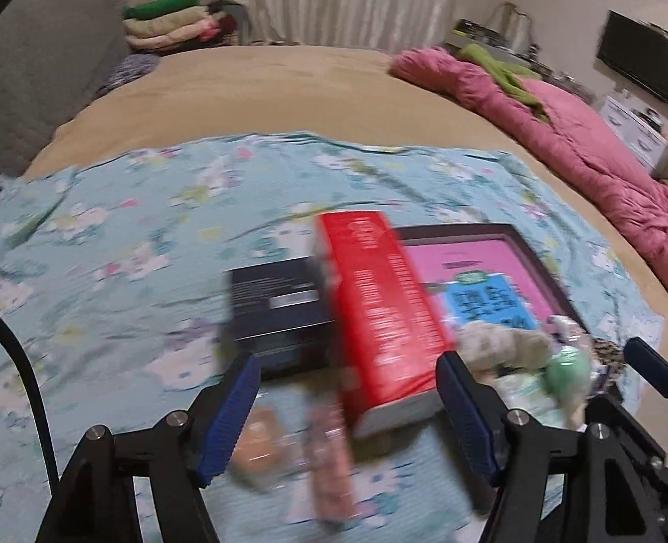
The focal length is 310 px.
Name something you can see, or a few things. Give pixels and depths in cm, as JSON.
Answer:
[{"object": "black box", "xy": [278, 311], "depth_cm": 22.7}, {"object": "cream plush", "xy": [503, 344], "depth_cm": 21.2}, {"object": "red tissue box", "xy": [383, 306], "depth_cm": 21.1}, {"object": "dark shallow tray", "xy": [508, 229], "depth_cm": 40.0}]

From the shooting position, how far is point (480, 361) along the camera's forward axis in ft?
0.705

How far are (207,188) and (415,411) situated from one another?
399 millimetres

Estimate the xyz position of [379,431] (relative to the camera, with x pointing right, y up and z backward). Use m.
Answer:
(0.035, -0.127, -0.218)

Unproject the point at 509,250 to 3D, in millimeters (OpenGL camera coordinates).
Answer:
(256, 32, -395)

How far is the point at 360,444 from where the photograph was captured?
223 millimetres

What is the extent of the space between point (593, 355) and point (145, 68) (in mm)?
1585

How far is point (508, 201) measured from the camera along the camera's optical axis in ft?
1.641

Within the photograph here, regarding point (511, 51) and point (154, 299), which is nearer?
point (154, 299)

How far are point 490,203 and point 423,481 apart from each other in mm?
459

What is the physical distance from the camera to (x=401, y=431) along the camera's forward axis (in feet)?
0.764

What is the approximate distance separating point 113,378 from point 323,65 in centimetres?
122.6

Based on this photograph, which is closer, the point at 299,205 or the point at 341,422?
the point at 341,422

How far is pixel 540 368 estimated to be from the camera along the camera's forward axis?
20.8 cm

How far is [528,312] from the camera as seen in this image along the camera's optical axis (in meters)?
0.326

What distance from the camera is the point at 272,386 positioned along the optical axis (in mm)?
251

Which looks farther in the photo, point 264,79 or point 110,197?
point 264,79

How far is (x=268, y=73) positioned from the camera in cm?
86.3
